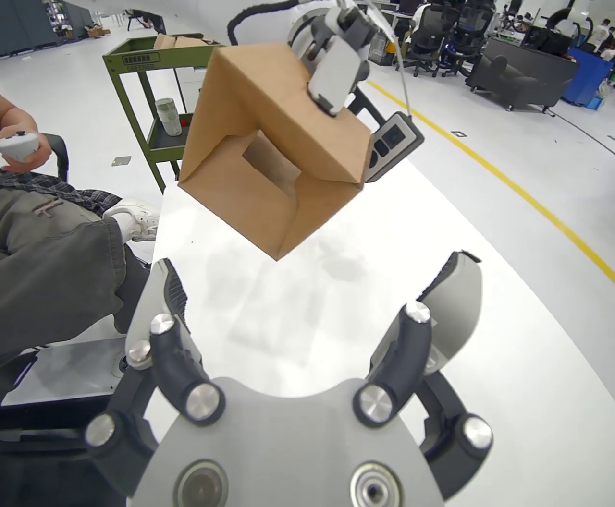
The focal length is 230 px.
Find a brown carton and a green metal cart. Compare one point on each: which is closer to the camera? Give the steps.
Brown carton: at (274, 166), depth ~ 14.9 cm
Green metal cart: at (137, 55), depth ~ 60.3 cm
Comparison: 14.9 < 60.3
Closer: brown carton
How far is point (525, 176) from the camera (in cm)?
167.3
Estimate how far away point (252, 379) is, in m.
0.278
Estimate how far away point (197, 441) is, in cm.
5.1
